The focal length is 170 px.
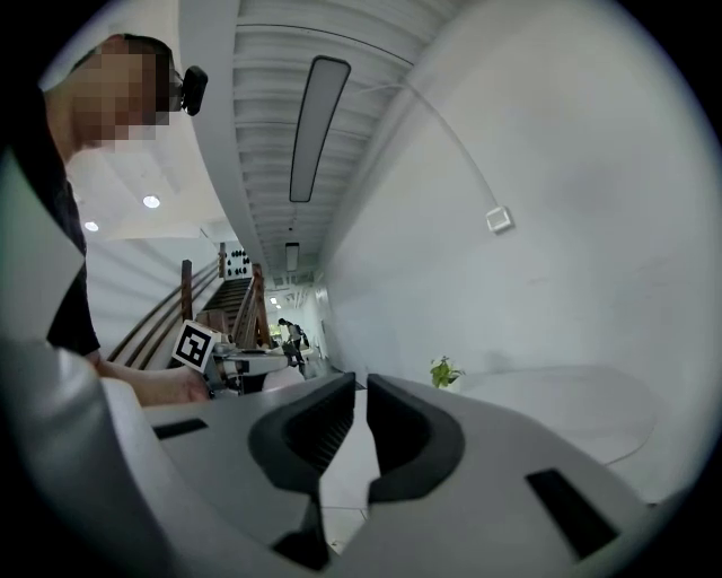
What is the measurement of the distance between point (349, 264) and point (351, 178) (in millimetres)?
1021

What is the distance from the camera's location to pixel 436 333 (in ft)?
3.122

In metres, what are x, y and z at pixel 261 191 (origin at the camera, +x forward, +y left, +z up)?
(1.604, 1.156, 1.101)

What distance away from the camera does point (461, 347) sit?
787mm

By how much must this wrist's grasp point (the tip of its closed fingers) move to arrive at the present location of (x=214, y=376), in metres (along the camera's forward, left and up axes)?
(0.101, 0.236, -0.091)

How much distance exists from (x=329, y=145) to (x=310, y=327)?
411.3 cm

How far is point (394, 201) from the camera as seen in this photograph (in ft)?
3.790

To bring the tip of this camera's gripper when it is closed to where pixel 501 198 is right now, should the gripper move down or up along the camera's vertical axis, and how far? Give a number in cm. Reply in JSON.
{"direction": "up", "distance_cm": 41.5}

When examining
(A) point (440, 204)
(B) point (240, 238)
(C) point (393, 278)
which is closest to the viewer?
(A) point (440, 204)

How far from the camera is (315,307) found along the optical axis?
4338 mm

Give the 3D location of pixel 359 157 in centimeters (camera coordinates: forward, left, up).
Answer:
(151.2, 4.2, 136.2)

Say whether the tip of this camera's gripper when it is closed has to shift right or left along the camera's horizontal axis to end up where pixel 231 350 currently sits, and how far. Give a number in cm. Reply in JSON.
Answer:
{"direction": "left", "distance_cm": 23.8}

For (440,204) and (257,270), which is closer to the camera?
(440,204)

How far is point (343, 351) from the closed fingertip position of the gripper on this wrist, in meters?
2.867

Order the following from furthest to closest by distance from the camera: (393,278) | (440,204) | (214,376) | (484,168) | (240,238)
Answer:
(240,238) → (393,278) → (440,204) → (484,168) → (214,376)

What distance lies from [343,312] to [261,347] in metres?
1.405

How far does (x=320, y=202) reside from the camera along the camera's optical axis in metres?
2.107

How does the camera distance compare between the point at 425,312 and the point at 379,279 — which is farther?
the point at 379,279

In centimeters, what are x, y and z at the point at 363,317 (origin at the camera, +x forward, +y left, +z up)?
(187.6, -0.5, -32.6)

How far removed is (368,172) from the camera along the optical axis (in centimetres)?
141.3

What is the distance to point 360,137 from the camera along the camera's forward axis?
4.179 feet

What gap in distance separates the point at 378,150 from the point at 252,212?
1728mm

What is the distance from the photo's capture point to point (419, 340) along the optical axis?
1.096 metres

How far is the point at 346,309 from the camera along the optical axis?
7.682 feet

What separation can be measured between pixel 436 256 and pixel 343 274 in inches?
62.36

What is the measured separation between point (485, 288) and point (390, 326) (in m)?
0.871

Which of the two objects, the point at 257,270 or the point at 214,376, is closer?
the point at 214,376
